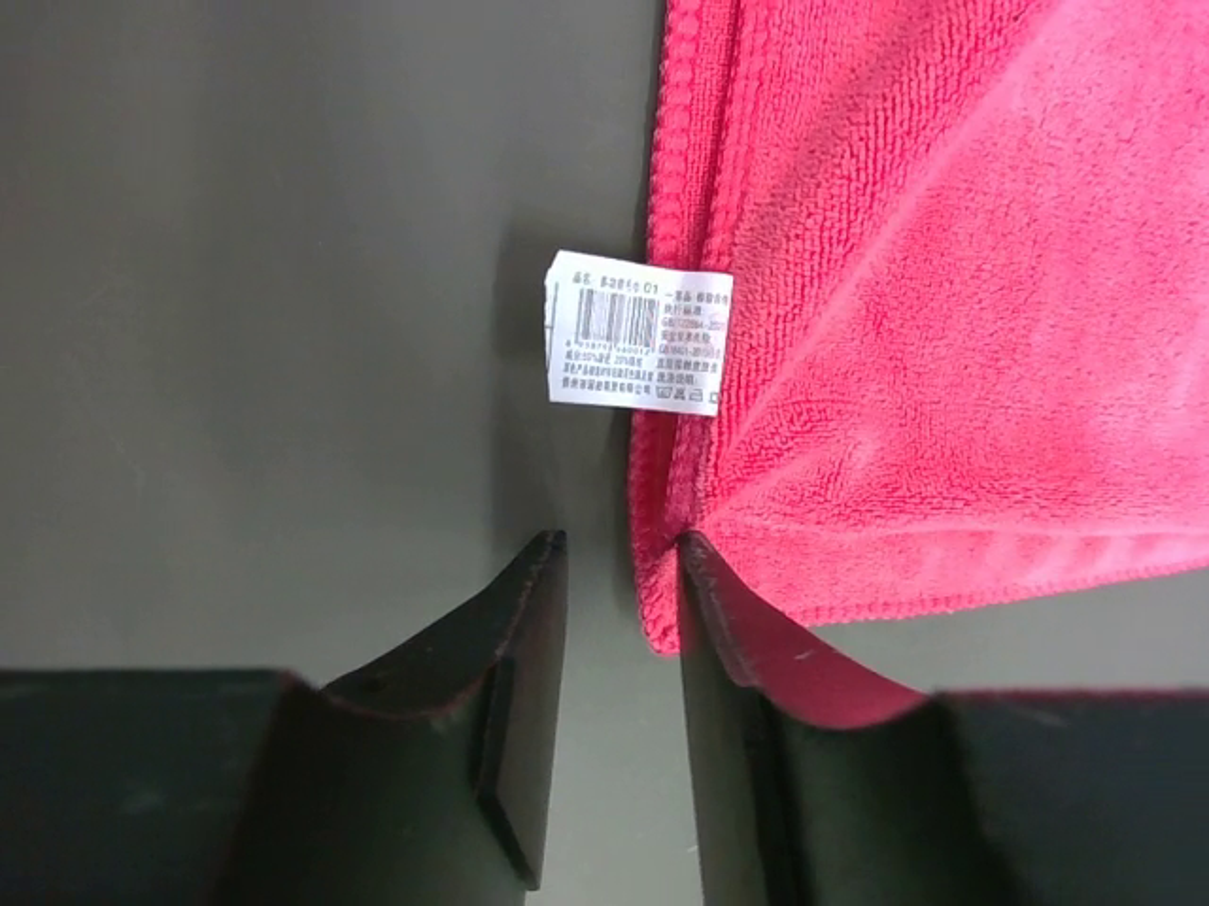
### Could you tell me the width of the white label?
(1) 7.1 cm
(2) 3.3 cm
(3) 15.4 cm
(2)

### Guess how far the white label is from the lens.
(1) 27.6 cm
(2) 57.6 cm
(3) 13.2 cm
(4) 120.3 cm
(3)

